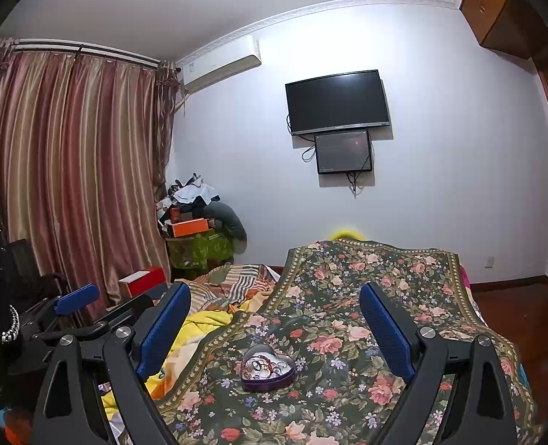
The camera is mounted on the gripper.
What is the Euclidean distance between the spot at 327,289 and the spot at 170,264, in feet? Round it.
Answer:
5 ft
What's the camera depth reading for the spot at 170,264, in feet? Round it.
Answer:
6 ft
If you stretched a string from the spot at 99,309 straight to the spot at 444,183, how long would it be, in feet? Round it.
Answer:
9 ft
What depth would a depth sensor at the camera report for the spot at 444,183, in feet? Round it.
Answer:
4 ft
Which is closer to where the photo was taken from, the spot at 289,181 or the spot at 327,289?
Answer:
the spot at 327,289
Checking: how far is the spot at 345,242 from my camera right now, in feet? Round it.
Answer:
3 ft
